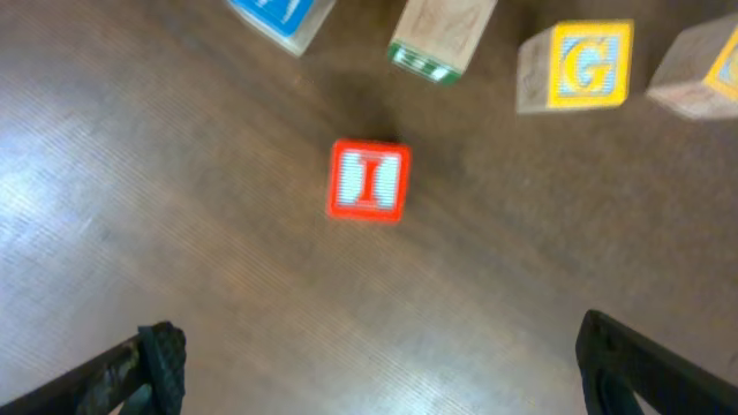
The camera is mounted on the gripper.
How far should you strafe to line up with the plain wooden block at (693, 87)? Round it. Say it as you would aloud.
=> thirteen centimetres right
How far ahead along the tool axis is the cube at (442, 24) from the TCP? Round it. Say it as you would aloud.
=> eight centimetres
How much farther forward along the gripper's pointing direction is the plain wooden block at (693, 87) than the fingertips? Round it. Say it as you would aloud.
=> nine centimetres
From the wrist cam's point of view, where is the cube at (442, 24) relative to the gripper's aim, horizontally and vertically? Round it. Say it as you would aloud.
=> three centimetres right and seven centimetres up
